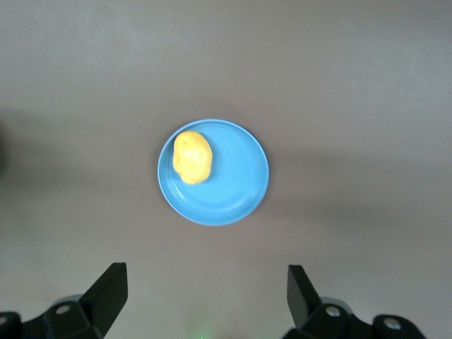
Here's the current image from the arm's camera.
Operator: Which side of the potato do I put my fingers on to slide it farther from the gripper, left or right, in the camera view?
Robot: Right
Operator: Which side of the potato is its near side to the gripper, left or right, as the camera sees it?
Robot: Right
